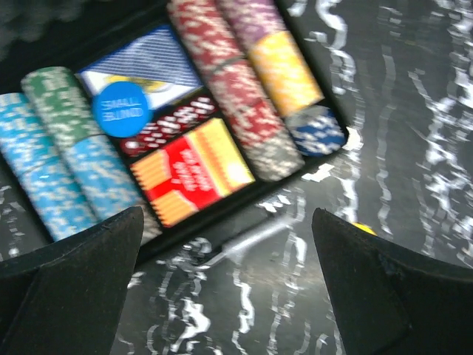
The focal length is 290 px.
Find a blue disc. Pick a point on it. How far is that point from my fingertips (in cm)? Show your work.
Where the fingertips would meet: pixel (227, 215), depth ≈ 14.9 cm
Blue disc: pixel (122, 112), depth ≈ 25.5 cm
Ahead = object depth − fingertip depth = 25.5 − 14.9 = 10.6 cm
Right of the fingertips ≈ -9.4 cm
Down from the fingertips ≈ -7.7 cm
Straight-line distance = √(ahead² + right² + down²) = √(10.6² + (-9.4)² + (-7.7)²) = 16.1 cm
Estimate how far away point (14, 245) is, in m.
0.29
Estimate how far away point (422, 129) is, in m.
0.30
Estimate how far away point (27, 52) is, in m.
0.24
